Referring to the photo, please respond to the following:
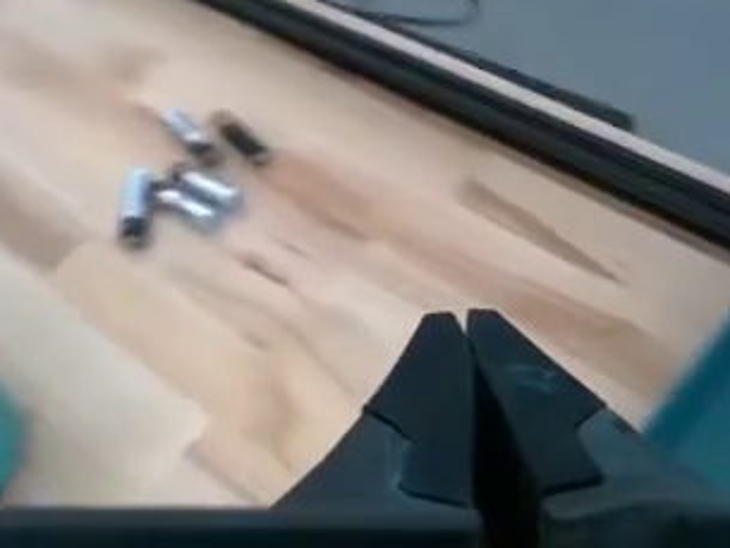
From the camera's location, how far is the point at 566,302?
403mm

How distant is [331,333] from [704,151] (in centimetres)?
128.6

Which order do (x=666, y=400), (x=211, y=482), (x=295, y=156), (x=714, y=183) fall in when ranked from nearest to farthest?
(x=666, y=400)
(x=211, y=482)
(x=714, y=183)
(x=295, y=156)

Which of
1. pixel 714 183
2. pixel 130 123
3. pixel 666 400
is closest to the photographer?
pixel 666 400

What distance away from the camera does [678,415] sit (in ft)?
1.16

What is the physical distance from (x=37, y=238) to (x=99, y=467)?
0.531 feet

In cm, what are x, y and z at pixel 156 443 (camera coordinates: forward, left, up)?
(39.7, 10.5, -8.5)

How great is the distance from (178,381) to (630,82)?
1435mm

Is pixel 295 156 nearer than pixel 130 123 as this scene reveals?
Yes

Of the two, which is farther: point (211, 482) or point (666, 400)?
point (211, 482)

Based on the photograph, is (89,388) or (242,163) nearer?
(89,388)

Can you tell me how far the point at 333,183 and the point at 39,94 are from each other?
24.2 cm

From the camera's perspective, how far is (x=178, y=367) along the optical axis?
41.8 centimetres

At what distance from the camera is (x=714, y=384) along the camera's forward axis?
1.190ft

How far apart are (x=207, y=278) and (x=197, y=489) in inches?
4.68

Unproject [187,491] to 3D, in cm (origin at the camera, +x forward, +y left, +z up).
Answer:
(38.2, 8.5, -10.4)

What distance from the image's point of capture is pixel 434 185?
454mm

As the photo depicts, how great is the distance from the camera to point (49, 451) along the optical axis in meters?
0.40

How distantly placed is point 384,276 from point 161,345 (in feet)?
0.42

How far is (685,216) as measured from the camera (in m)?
0.41

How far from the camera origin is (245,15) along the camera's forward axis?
0.55 m

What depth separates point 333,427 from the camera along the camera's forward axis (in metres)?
0.39

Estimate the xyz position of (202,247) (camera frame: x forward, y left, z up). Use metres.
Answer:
(0.455, 0.095, 0.016)
